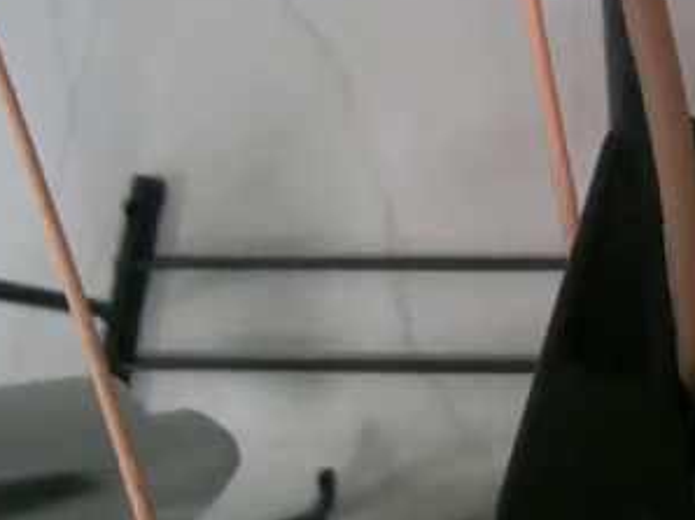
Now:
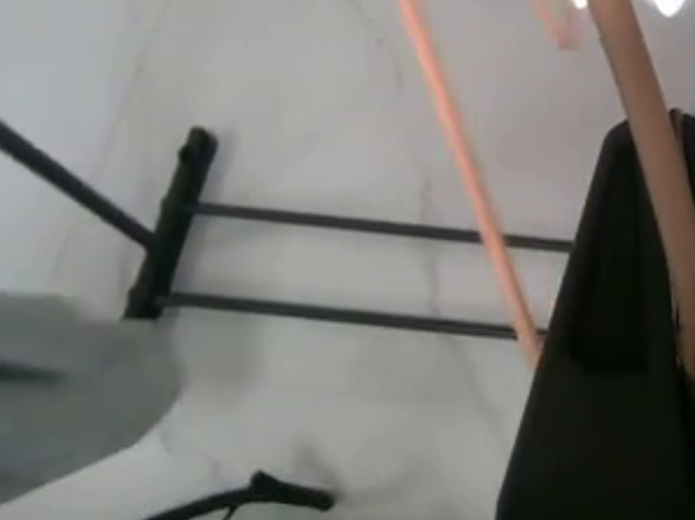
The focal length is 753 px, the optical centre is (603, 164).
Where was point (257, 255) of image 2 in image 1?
[221, 307]
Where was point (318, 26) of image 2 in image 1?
[254, 42]
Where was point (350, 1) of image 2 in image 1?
[287, 8]
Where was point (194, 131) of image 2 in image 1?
[137, 180]
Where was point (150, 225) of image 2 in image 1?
[104, 290]
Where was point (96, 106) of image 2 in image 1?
[36, 161]
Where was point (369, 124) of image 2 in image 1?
[320, 148]
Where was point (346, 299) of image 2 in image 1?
[318, 344]
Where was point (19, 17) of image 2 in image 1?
out of view
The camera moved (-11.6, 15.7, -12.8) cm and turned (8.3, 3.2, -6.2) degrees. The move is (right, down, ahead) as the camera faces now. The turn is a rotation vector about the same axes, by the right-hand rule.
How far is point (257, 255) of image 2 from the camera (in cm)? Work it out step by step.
Match in image 1: (221, 307)
Lens distortion: small
Without the rotation = (221, 307) rotated by (-8.3, -3.2, 6.2) degrees = (131, 382)
Disparity in y = 382 − 255 = 127 px
Pixels from centre = 382 − 164 = 218 px
Depth = (focal length × move down − pixels from centre × move ahead) ÷ disparity = (753 × 15.7 − 218 × (-12.8)) ÷ 127 = (11822.1 − (-2790.4)) ÷ 127 = 14612.5 ÷ 127 = 115.1 cm
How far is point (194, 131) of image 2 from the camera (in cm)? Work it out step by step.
Match in image 1: (137, 180)
Lens distortion: too large to triangulate
Estimated depth ≈ 120.0 cm
